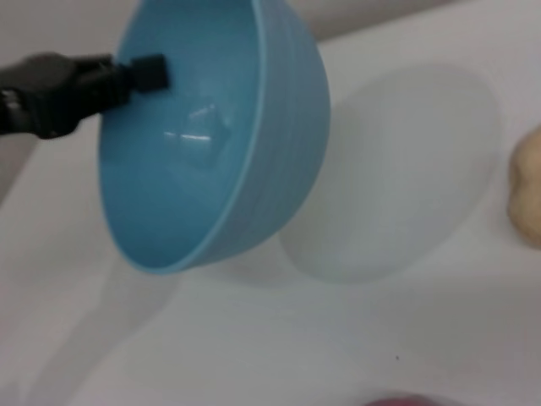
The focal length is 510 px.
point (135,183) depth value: 31.3 cm
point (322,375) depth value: 28.0 cm
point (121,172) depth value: 31.5 cm
